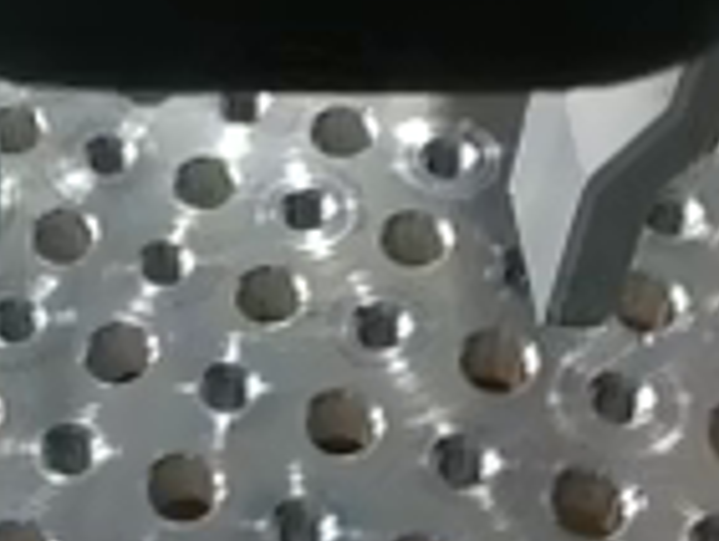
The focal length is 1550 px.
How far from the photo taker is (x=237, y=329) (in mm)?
189

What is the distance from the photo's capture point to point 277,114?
209 millimetres

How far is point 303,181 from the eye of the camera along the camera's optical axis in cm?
20.3

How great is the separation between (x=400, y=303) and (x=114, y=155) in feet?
0.147

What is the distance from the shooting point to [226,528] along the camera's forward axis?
0.173 meters

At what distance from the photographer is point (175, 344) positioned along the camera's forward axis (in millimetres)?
187

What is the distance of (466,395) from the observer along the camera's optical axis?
0.604 ft

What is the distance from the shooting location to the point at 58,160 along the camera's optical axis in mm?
204

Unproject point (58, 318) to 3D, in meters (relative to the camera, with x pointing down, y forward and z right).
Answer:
(0.006, 0.189, -0.037)

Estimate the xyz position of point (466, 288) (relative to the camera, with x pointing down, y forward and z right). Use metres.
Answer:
(0.002, 0.193, 0.013)

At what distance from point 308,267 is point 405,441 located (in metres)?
0.027

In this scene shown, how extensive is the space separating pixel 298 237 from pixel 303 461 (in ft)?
0.105

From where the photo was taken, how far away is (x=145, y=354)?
0.613 feet

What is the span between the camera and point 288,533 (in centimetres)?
17.4

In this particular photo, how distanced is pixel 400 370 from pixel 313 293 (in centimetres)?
1.5

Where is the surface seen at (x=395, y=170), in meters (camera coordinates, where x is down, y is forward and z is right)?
(-0.013, 0.204, 0.005)

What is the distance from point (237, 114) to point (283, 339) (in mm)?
37
